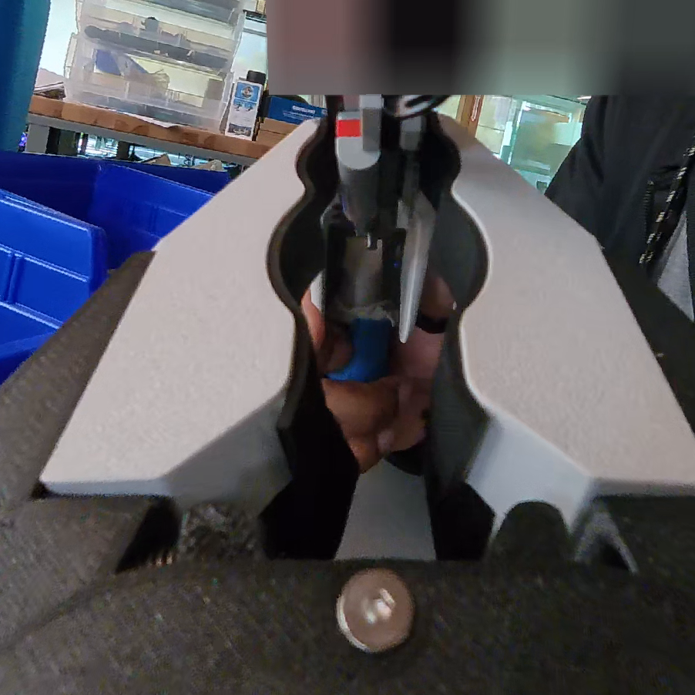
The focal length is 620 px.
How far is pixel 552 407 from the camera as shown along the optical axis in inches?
2.90

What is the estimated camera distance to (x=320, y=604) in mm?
58

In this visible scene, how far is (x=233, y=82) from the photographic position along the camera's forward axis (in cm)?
162.2

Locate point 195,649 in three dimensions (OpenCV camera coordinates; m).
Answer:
(-0.012, 0.022, 0.056)

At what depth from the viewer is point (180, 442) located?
0.073 metres

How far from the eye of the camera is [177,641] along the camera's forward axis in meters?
0.057

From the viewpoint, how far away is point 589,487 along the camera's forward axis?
6.8cm

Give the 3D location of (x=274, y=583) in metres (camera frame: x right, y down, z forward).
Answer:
(-0.006, 0.018, 0.059)

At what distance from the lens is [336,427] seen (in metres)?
0.248

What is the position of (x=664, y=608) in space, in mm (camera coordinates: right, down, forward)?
(26, 20, 56)

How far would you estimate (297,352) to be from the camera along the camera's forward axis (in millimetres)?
81

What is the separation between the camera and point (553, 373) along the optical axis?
0.253 ft
